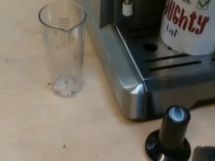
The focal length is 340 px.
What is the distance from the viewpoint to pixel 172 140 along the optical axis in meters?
0.356

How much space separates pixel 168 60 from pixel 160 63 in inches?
0.46

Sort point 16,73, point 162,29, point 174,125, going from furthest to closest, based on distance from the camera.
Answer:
point 16,73 → point 162,29 → point 174,125

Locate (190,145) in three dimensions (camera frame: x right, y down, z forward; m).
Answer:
(0.095, 0.074, 0.398)

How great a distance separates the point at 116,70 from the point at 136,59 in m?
0.028

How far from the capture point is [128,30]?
1.499 ft

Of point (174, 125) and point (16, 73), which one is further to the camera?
point (16, 73)

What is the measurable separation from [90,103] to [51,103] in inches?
1.96

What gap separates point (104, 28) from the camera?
0.466 m

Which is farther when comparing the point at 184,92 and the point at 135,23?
the point at 135,23

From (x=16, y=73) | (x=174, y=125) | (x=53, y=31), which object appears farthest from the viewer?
(x=16, y=73)

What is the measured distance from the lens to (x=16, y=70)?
47.2cm

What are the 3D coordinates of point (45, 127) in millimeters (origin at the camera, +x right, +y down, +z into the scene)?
(-74, 56, 406)

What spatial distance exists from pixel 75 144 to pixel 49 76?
119 mm

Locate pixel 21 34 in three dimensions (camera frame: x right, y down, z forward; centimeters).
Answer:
(-13.3, -7.1, 52.9)

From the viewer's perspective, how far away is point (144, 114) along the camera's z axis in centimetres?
40.6

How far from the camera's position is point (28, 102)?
43.4 cm

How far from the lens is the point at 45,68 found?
1.573ft

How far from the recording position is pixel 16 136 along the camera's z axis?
0.394 m

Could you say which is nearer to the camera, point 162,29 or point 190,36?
point 190,36

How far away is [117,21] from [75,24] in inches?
3.13

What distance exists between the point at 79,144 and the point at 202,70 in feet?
0.548

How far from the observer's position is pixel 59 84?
16.87 inches
